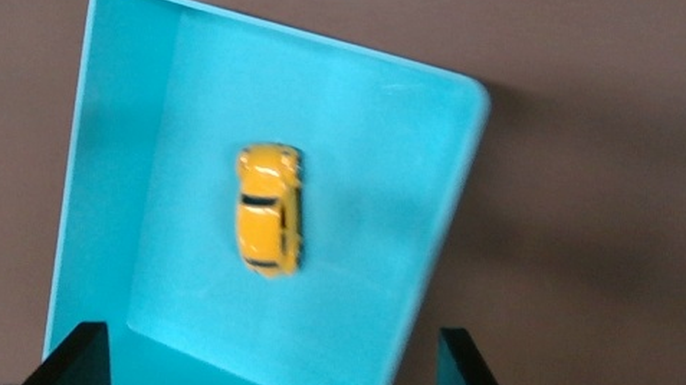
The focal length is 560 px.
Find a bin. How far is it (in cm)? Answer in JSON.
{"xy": [420, 273], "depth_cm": 32.8}
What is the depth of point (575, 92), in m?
0.37
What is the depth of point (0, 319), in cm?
55.8
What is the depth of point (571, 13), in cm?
36.3
